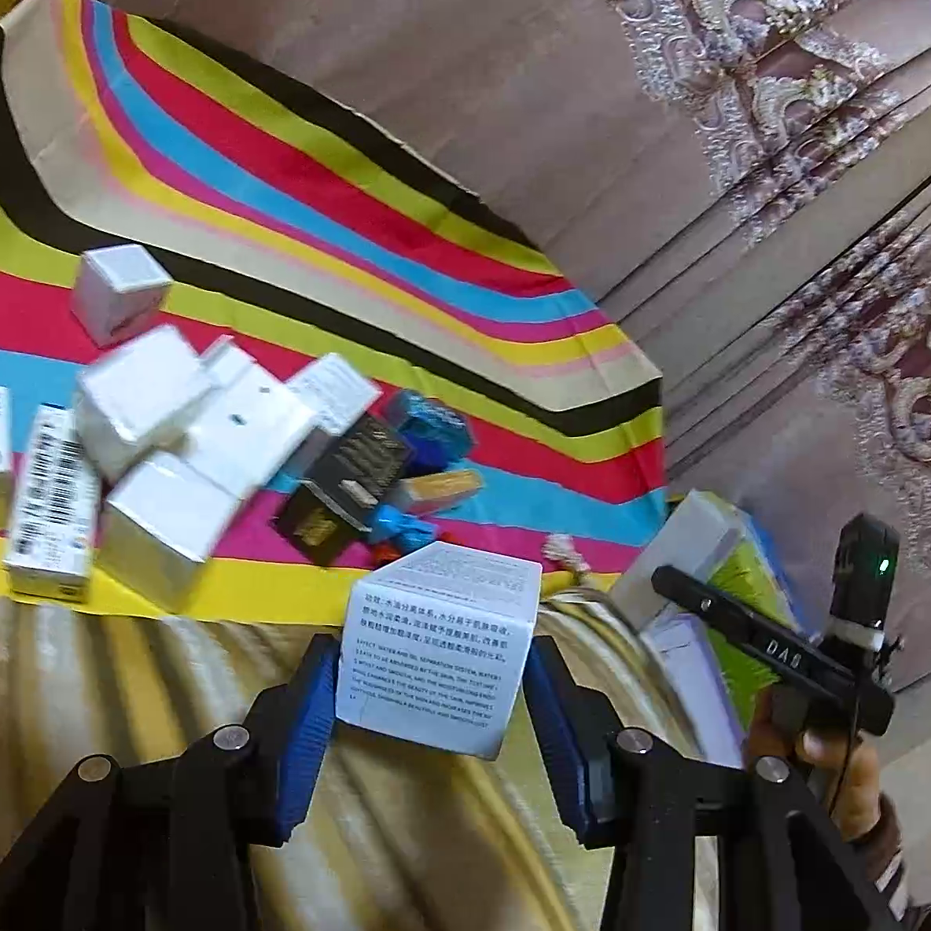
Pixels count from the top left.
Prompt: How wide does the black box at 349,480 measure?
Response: 35 mm

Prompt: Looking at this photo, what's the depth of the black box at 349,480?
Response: 228 mm

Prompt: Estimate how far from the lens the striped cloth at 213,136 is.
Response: 378 mm

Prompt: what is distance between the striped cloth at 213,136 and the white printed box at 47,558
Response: 519 mm

